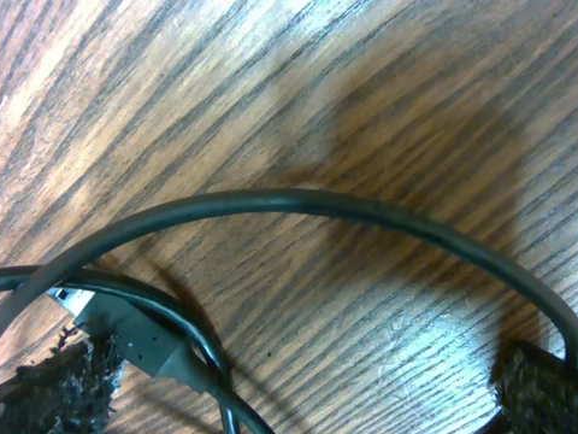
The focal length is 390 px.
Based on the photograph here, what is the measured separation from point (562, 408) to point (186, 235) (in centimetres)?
8.8

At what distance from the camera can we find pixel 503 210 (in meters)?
0.080

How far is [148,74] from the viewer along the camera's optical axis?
0.279 ft

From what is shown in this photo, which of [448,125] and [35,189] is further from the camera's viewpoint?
[35,189]

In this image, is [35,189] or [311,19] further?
[35,189]

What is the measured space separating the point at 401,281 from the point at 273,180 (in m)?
0.038

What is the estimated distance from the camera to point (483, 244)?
0.084 m

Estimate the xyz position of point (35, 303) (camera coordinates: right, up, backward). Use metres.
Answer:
(-0.071, -0.024, -0.115)

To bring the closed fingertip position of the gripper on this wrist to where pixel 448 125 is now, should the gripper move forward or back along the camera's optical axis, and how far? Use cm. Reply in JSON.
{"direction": "back", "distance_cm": 1.8}

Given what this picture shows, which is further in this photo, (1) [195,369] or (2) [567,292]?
(1) [195,369]

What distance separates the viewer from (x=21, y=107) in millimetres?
94

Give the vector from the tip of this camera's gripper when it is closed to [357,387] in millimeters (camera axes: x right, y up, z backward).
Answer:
(12, -12, -10)

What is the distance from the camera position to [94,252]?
0.099 metres

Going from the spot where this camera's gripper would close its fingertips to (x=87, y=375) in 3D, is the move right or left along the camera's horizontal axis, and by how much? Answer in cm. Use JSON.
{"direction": "left", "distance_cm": 4.9}

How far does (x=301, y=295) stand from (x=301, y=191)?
0.028 m

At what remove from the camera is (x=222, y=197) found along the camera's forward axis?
9.0 cm

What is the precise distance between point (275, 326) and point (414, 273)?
3.8cm

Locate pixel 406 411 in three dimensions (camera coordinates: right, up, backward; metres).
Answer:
(0.032, -0.053, -0.105)

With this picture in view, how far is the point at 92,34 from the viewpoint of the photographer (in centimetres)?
8.5

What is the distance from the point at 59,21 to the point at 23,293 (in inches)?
2.69

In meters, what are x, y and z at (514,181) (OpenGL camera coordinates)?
(0.047, 0.007, -0.078)

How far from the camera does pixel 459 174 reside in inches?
3.13

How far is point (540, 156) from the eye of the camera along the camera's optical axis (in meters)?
0.075

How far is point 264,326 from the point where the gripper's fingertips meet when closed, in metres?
0.016
